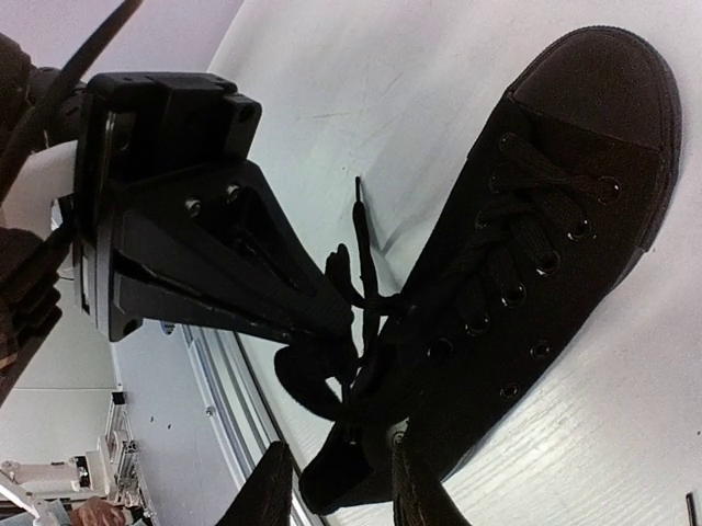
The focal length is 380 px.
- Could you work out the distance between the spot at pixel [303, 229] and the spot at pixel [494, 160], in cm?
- Roughly 17.5 cm in a straight line.
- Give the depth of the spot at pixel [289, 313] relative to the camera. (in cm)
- Close to 11.4 cm.
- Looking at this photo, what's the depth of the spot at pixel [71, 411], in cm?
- 148.5 cm or so.
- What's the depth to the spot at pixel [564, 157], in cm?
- That's 11.6 cm.
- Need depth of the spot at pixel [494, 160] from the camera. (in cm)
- It's roughly 14.2 cm from the lens.
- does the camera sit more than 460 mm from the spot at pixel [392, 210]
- no
